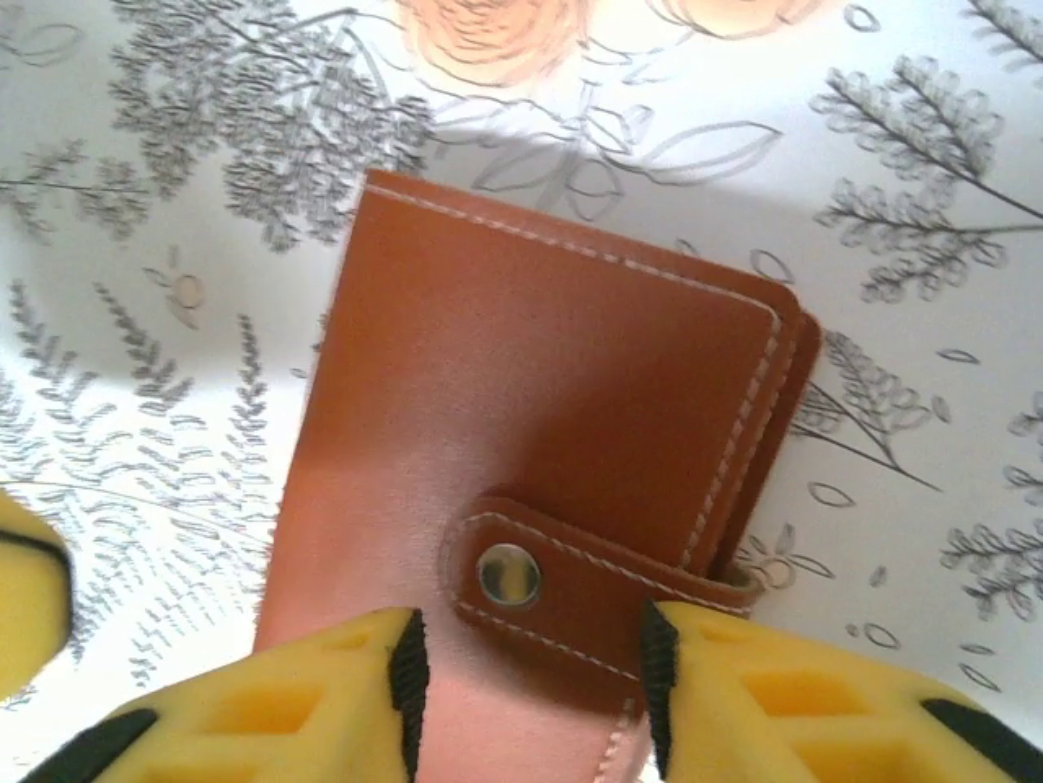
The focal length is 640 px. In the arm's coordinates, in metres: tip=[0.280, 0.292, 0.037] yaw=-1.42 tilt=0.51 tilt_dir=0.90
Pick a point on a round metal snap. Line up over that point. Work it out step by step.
Round metal snap: at (507, 575)
Going straight down, the gripper lands at: (542, 623)
Error right in the image ≈ -0.005 m
Error up in the image ≈ 0.007 m
Image right, in the arm's axes = (cos(yaw), sin(yaw)) = (cos(-1.42), sin(-1.42)) = (0.150, -0.989)
Image up, in the arm's axes = (-sin(yaw), cos(yaw)) = (0.989, 0.150)
Move = error right × image right + error up × image up = -0.005 × (0.150, -0.989) + 0.007 × (0.989, 0.150) = (0.006, 0.006) m
New position = tip + move = (0.280, 0.292) + (0.006, 0.006) = (0.286, 0.298) m
Distance to move = √(0.006² + 0.006²) = 0.008 m
Lined up before moving (within 0.02 m)? 0.008 < 0.02, so yes
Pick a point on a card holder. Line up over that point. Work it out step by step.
Card holder: at (538, 424)
Going straight down, the gripper lands at: (542, 623)
Error right in the image ≈ -0.001 m
Error up in the image ≈ 0.029 m
Image right, in the arm's axes = (cos(yaw), sin(yaw)) = (cos(-1.42), sin(-1.42)) = (0.150, -0.989)
Image up, in the arm's axes = (-sin(yaw), cos(yaw)) = (0.989, 0.150)
Move = error right × image right + error up × image up = -0.001 × (0.150, -0.989) + 0.029 × (0.989, 0.150) = (0.029, 0.005) m
New position = tip + move = (0.280, 0.292) + (0.029, 0.005) = (0.309, 0.297) m
Distance to move = √(0.029² + 0.005²) = 0.029 m
Lined up before moving (within 0.02 m)? 0.029 ≥ 0.02, so no
